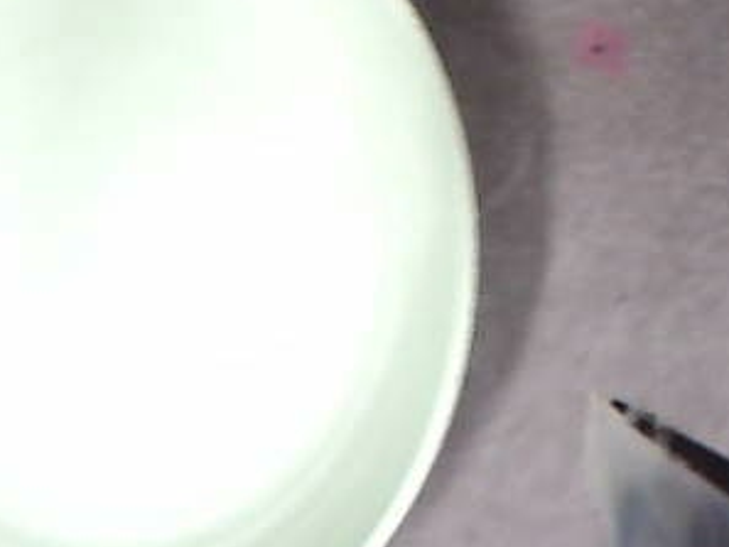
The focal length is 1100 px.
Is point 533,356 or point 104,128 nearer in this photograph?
point 533,356

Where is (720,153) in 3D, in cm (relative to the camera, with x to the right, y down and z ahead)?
(7.1, -2.5, 23.2)

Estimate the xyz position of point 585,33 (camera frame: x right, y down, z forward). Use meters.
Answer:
(0.046, -0.051, 0.238)

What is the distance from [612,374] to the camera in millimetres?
240

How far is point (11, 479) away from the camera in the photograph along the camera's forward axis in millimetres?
282

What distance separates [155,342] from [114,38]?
0.08 m

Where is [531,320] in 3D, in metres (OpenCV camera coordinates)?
(0.035, 0.010, 0.244)

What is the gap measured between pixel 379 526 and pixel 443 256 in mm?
58

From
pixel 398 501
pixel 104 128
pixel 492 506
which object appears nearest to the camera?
pixel 398 501

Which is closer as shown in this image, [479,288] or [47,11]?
[479,288]

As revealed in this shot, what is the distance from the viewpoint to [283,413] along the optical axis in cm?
26.0

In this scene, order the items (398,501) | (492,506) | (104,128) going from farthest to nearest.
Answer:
(104,128)
(492,506)
(398,501)

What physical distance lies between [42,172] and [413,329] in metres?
0.10

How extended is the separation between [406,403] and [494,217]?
4.5cm

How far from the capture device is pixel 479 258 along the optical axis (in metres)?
0.25

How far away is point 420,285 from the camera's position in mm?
247

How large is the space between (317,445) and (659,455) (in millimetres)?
142

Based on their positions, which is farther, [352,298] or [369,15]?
[352,298]

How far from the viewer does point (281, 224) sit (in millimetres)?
258

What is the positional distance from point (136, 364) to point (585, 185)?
0.11 metres

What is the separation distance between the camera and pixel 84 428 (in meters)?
0.27

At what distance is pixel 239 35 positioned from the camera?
25.9 centimetres

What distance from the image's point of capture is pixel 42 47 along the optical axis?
0.899ft
